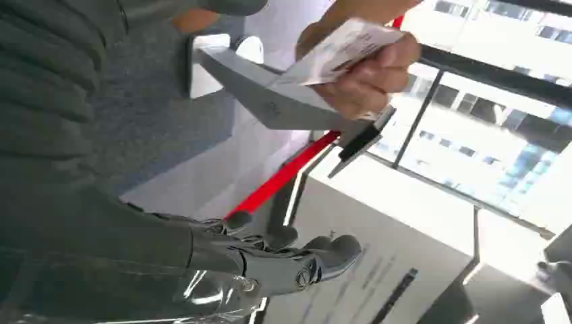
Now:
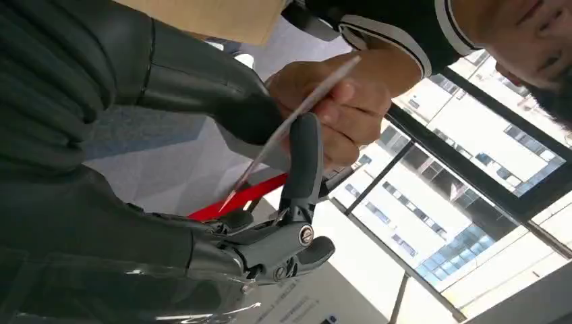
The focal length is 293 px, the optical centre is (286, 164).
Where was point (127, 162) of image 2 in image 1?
[177, 174]
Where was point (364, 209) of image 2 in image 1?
[409, 160]
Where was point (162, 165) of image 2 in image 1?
[207, 169]
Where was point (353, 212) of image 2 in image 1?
[400, 164]
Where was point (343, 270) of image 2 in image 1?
[409, 221]
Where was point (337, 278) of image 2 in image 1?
[405, 230]
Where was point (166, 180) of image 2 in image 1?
[215, 183]
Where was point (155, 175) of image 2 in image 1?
[204, 181]
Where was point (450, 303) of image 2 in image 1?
[532, 224]
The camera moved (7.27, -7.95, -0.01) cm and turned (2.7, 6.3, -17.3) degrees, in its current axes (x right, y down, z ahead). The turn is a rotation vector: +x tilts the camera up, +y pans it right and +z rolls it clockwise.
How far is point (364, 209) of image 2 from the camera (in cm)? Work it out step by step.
Same point in image 1: (409, 160)
Lens distortion: small
Without the rotation = (409, 160) rotated by (-2.7, -6.3, 17.3) degrees = (367, 204)
Disparity in y = 204 - 209 = -5 px, too small to triangulate
Depth by eye ≈ 350.2 cm
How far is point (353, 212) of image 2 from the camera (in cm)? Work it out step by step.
Same point in image 1: (400, 164)
Lens distortion: small
Without the rotation = (400, 164) rotated by (-2.7, -6.3, 17.3) degrees = (358, 206)
Disparity in y = 206 - 212 = -6 px, too small to triangulate
Depth by eye ≈ 357.2 cm
